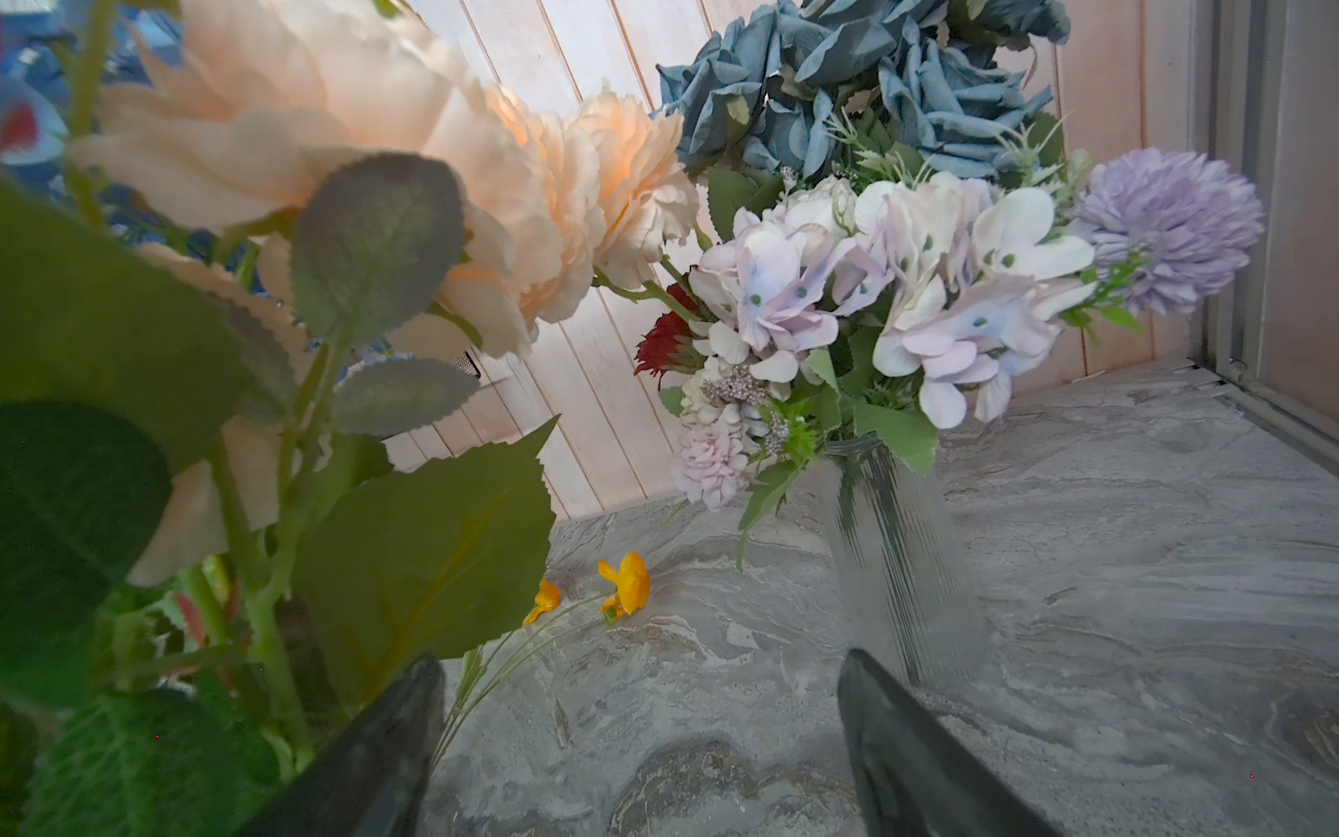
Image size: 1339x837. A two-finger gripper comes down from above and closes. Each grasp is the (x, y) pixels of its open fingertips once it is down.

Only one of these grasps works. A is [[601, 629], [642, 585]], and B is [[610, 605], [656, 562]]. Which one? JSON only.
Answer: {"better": "B", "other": "finger_hits_object"}

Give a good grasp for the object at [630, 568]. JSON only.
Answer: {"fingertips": [[611, 601], [651, 561]]}

